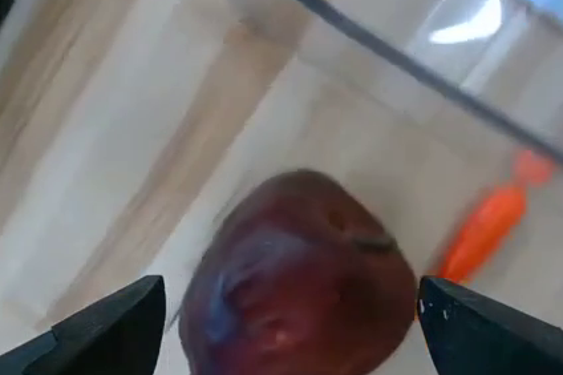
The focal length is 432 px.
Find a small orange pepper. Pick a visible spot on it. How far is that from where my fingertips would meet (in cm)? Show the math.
Where the fingertips would meet: at (297, 297), depth ≈ 11.0 cm
Small orange pepper: at (483, 233), depth ≈ 15.2 cm
Forward = object depth - fingertip depth = 15.2 - 11.0 = 4.2 cm
Right of the fingertips ≈ 7.0 cm
Down from the fingertips ≈ -1.5 cm
Total distance = sqrt(forward^2 + right^2 + down^2) = sqrt(4.2^2 + 7.0^2 + (-1.5)^2) = 8.3 cm
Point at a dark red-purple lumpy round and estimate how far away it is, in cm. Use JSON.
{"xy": [294, 293], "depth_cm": 10.4}
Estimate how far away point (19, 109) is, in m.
0.16
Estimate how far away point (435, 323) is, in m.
0.10
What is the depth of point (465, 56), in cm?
14.6
